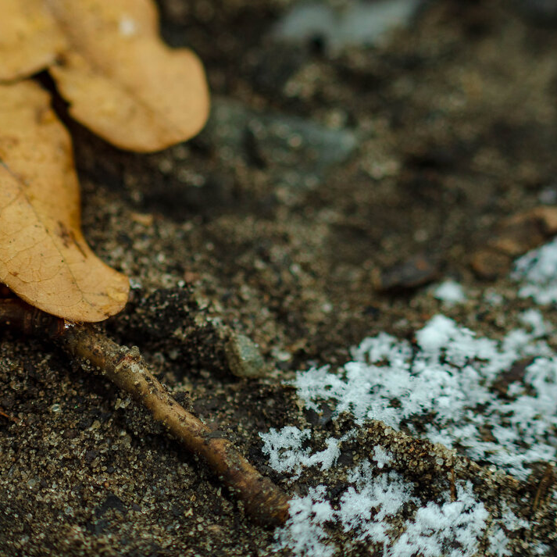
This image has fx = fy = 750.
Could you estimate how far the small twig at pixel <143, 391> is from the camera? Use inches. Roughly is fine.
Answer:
4
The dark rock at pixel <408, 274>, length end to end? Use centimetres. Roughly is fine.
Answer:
1
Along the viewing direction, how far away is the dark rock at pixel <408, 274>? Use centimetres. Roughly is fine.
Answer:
12
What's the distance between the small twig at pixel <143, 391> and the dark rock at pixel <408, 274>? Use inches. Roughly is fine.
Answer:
2
